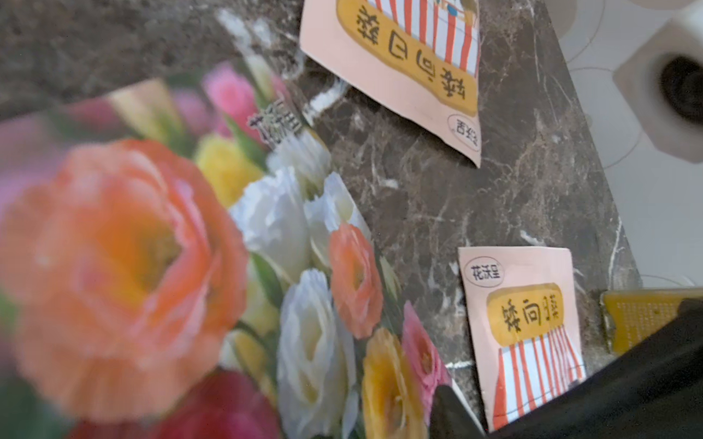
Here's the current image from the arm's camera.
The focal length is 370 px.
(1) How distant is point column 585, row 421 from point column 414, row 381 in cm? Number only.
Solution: 4.6
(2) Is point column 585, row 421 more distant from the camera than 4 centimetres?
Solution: Yes.
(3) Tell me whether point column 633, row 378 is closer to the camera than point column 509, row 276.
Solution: Yes.
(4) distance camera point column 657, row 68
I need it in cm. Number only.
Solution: 8.9
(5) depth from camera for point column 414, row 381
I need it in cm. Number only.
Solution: 11.9
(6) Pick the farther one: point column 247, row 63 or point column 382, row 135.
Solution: point column 382, row 135
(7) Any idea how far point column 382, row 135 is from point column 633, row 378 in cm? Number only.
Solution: 10.4
